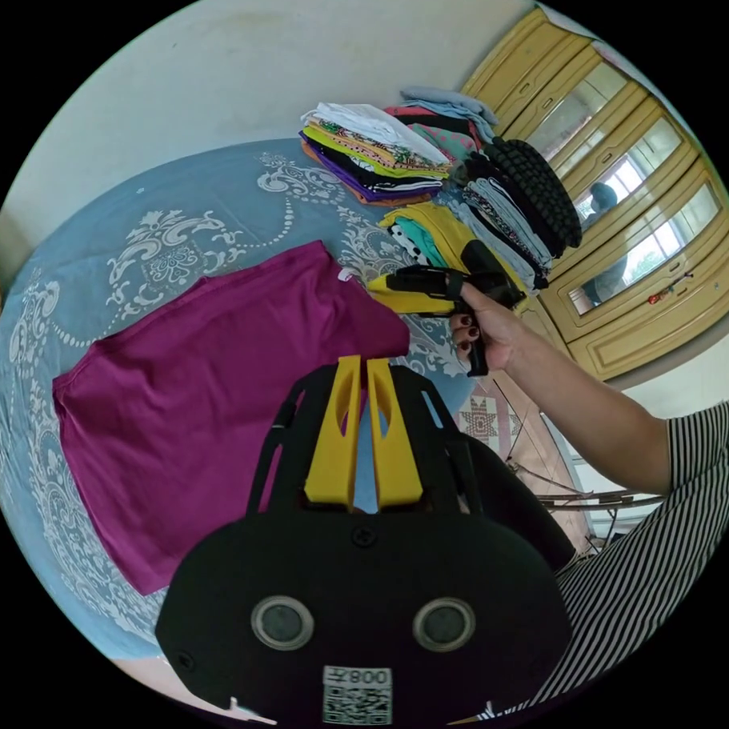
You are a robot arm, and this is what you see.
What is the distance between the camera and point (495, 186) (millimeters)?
862 millimeters
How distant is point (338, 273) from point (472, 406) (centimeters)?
166.2 centimeters
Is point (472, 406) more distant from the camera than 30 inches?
yes
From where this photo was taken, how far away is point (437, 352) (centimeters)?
65.6 centimeters
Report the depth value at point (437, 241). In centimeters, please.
71.9 centimeters
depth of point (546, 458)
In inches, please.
76.1 inches
